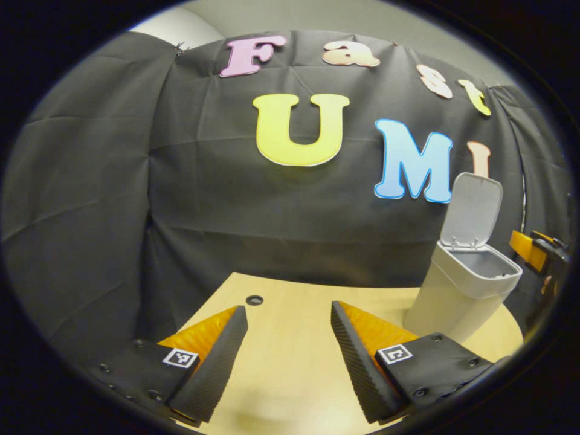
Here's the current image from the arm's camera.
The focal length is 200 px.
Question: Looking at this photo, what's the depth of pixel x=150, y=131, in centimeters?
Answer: 62.6 centimeters

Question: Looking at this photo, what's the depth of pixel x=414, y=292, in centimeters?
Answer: 56.1 centimeters

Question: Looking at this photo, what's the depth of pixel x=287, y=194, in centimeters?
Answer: 62.4 centimeters

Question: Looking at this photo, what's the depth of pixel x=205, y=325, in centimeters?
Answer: 9.6 centimeters

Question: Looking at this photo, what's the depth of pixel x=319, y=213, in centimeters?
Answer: 62.5 centimeters

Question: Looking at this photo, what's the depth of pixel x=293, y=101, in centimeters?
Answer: 55.5 centimeters

